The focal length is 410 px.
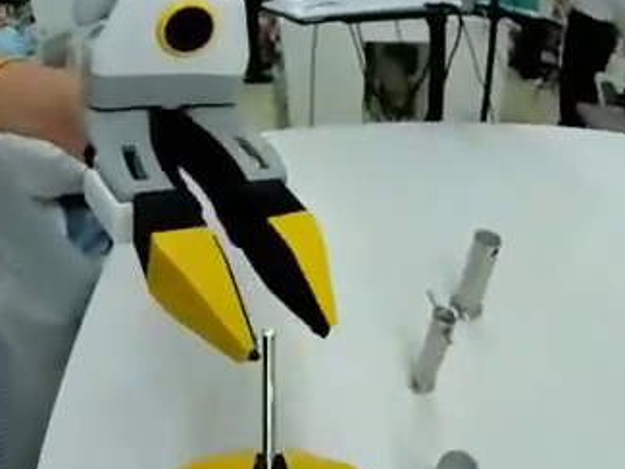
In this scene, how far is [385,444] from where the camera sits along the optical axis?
0.665 ft

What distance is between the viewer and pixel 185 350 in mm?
257

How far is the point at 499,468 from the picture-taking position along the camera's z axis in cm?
18.5

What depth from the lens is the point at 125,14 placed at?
138mm

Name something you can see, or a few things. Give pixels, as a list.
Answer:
- cotter pin (268, 387)

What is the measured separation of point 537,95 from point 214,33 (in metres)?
3.525

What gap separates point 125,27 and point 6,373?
0.237 m

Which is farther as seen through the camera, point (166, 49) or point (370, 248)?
point (370, 248)

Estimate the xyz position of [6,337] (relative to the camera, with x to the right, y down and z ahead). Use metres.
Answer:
(-0.214, 0.070, 0.221)

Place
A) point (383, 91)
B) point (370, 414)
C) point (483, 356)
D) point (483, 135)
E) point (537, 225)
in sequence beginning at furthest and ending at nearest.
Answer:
point (383, 91), point (483, 135), point (537, 225), point (483, 356), point (370, 414)

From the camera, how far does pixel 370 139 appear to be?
1.721ft

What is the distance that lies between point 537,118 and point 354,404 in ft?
9.348

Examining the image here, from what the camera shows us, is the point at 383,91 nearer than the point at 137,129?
No

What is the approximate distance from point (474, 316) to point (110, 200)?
0.247 metres

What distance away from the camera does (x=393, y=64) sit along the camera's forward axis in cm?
209.9

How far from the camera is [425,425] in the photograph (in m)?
0.211

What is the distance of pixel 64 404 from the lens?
215 mm

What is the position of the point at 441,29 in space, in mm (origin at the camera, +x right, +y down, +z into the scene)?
(271, -411, 719)
